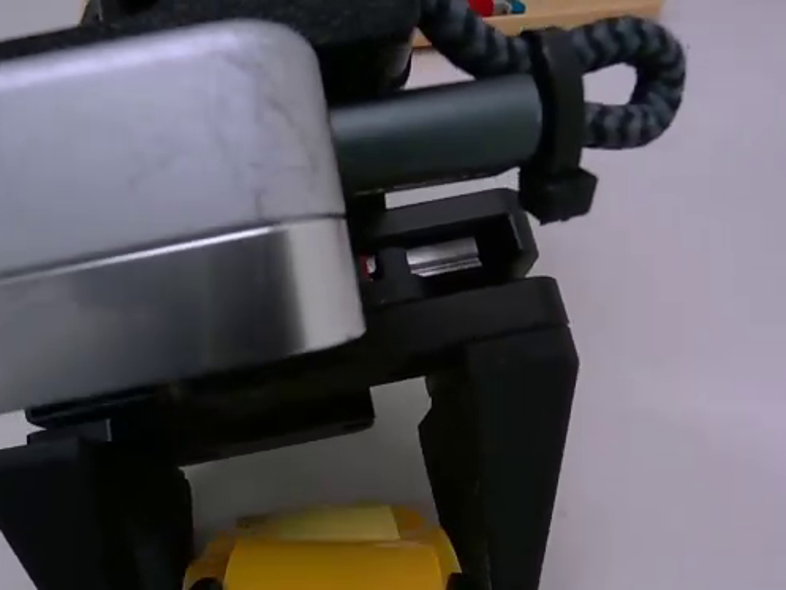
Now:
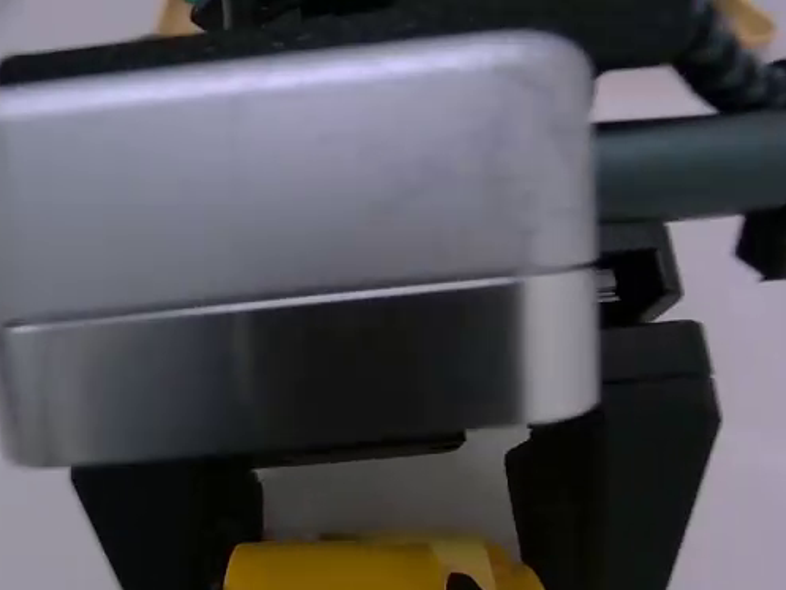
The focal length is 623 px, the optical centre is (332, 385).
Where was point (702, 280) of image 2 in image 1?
[608, 233]
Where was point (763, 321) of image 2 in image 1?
[665, 264]
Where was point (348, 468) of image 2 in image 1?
[284, 448]
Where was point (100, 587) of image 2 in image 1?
hidden
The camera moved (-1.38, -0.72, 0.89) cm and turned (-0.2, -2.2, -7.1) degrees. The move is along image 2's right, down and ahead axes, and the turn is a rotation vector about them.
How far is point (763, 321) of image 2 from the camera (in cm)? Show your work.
Match in image 1: (665, 264)
Lens distortion: small
Without the rotation = (665, 264) rotated by (0.2, 2.2, 7.1) degrees = (710, 304)
Shift in x = 710 - 763 = -53 px
Pixels from centre = 710 - 332 = 378 px
Depth = (focal length × move right - pixels from centre × move ahead) / shift = (623 × (-1.38) - 378 × 0.89) / (-53) = (-859.74 - 336.42) / (-53) = -1196.16 / (-53) = 22.6 cm
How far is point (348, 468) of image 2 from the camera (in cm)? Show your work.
Match in image 1: (284, 448)
Lens distortion: small
Without the rotation = (284, 448) rotated by (0.2, 2.2, 7.1) degrees = (301, 441)
Shift in x = 301 - 348 = -47 px
Pixels from centre = 301 - 332 = -31 px
Depth = (focal length × move right - pixels from centre × move ahead) / shift = (623 × (-1.38) - (-31) × 0.89) / (-47) = (-859.74 - (-27.59)) / (-47) = -832.15 / (-47) = 17.7 cm
